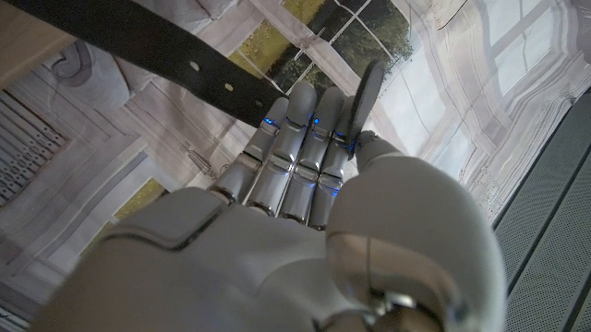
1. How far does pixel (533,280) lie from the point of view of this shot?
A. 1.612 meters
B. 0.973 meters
B. 0.973 meters
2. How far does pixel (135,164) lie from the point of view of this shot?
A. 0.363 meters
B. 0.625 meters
A. 0.363 meters
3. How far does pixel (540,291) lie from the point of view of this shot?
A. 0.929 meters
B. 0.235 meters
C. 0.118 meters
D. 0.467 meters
A. 0.929 meters
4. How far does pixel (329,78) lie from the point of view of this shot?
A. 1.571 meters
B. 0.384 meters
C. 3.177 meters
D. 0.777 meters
B. 0.384 meters
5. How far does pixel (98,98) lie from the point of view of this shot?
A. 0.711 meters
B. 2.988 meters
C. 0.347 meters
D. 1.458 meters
C. 0.347 meters
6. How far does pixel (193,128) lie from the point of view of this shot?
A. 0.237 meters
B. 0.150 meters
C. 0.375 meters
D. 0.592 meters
C. 0.375 meters
